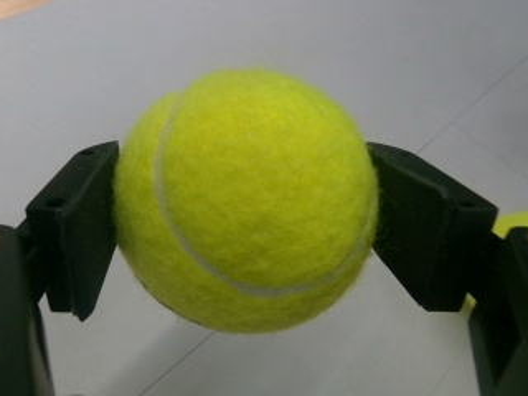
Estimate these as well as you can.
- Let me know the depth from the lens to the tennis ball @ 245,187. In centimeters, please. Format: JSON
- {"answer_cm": 7.5}
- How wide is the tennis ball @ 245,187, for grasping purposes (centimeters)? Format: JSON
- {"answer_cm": 6.5}
